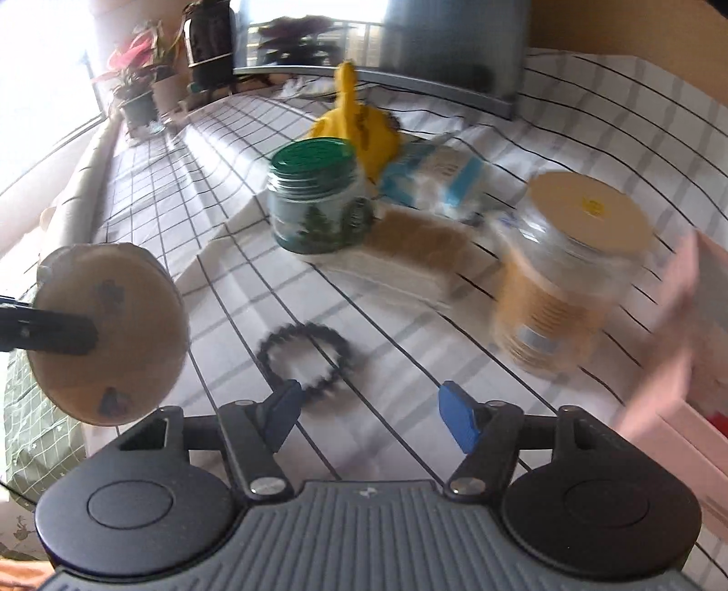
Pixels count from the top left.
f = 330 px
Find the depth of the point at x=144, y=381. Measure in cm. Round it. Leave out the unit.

15

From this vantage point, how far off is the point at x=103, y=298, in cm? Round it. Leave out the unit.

13

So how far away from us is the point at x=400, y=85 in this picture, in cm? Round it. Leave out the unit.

35

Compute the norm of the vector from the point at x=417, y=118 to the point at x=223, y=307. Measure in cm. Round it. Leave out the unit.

35

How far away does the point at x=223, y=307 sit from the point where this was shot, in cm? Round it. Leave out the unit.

25

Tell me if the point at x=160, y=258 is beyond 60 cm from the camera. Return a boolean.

False

